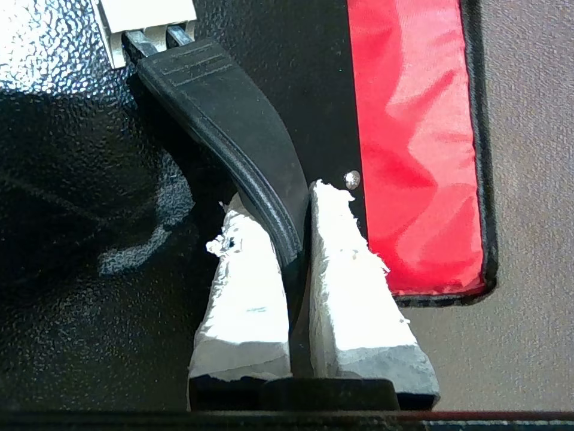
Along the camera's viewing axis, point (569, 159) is 0.261 metres out.
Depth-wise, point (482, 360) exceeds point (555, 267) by 0.067 metres.
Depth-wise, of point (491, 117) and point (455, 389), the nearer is point (491, 117).
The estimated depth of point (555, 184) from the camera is 0.271 metres.
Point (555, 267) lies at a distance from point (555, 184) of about 0.060 metres.
